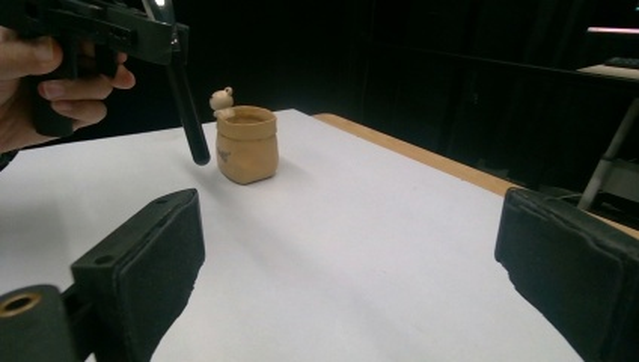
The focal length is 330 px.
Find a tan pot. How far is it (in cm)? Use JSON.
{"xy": [259, 154], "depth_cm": 39.1}
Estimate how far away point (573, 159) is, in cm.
174.4
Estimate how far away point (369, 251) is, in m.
0.31
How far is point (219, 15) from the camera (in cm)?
98.3
